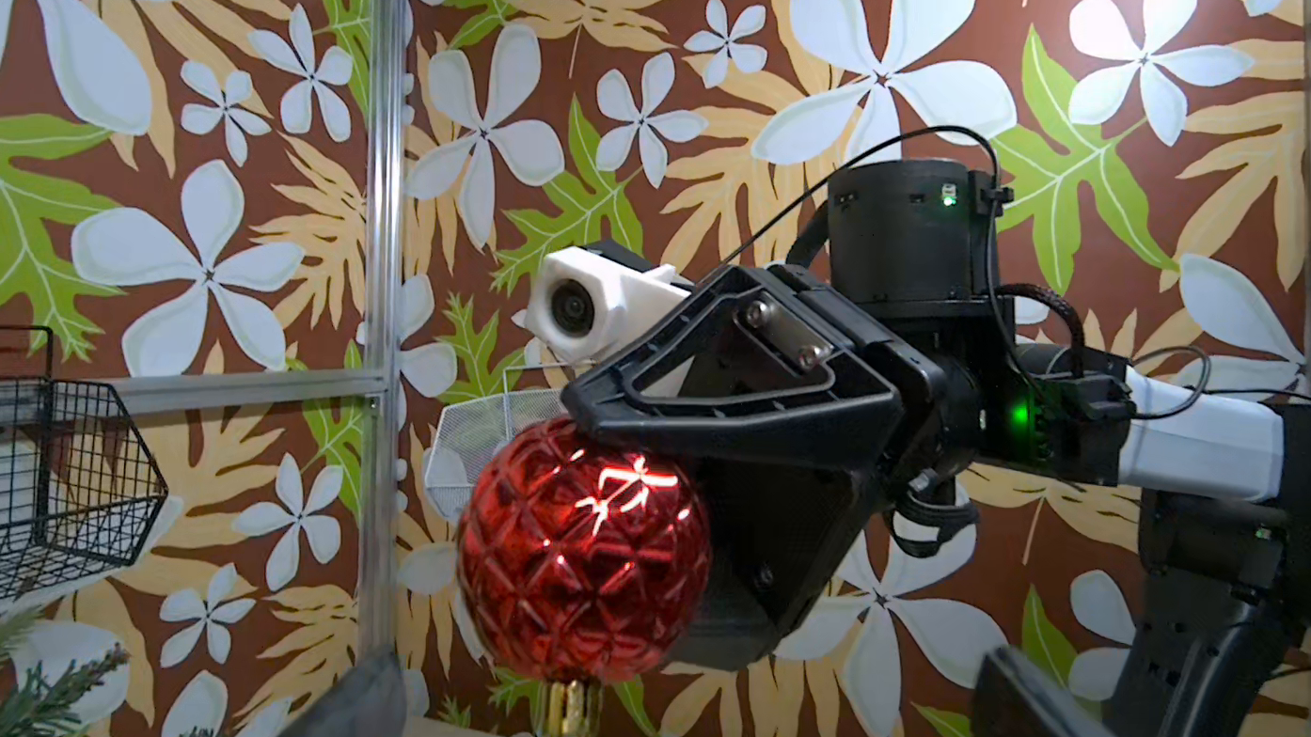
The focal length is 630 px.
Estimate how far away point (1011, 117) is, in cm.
61.8
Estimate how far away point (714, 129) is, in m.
0.719
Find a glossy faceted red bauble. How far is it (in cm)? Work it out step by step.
Location: (586, 521)
Opposite edges: (465, 511), (694, 611)
Span in the image = sqrt((694 - 465)^2 + (611 - 511)^2) = 250 px
Real span: about 5.1 cm
Distance from the camera = focal length * real span / span in the image = 630 * 5.1 / 250 = 12.9 cm
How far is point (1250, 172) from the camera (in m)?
0.557
